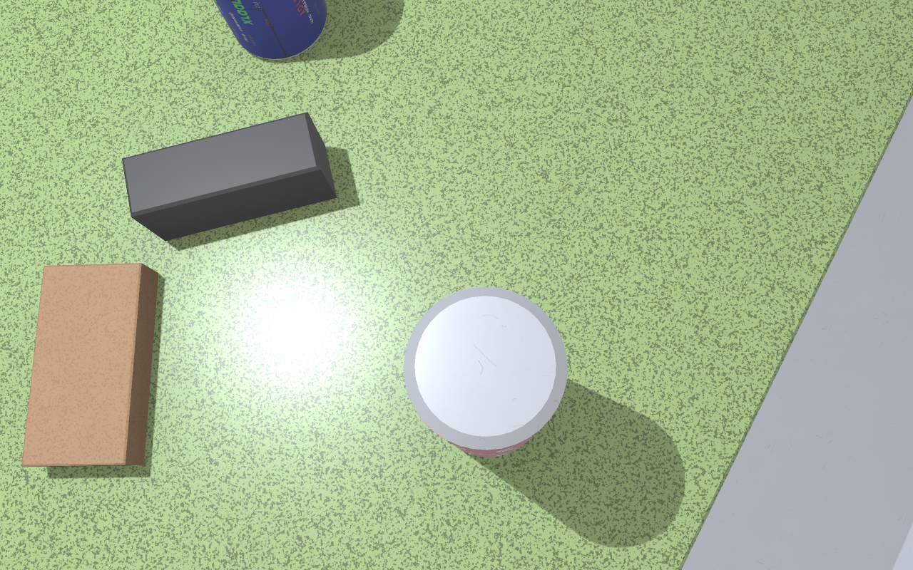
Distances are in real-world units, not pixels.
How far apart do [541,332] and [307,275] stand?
18.1 cm

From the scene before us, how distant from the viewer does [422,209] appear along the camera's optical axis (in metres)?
0.403

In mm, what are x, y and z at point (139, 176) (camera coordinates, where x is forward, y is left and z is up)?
(369, 150, 51)

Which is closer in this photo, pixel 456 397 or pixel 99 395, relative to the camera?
pixel 456 397

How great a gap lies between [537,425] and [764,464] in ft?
2.716

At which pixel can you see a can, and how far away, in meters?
[486, 370], 0.248 meters

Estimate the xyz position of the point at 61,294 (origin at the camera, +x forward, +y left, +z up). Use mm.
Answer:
(379, 192, -5)

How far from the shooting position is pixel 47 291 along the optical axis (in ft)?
1.247

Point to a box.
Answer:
[91,366]

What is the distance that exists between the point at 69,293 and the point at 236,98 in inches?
5.23

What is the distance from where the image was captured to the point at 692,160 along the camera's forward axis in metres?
0.402

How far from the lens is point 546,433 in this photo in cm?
37.4

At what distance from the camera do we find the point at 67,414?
36.5 cm

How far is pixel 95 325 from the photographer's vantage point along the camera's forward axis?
1.230 ft

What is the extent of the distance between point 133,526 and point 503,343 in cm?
23.1

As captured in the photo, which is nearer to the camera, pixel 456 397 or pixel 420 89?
pixel 456 397

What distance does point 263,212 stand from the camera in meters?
0.400

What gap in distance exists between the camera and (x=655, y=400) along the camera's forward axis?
14.77 inches

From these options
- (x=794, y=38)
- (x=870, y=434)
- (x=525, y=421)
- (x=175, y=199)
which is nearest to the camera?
(x=525, y=421)
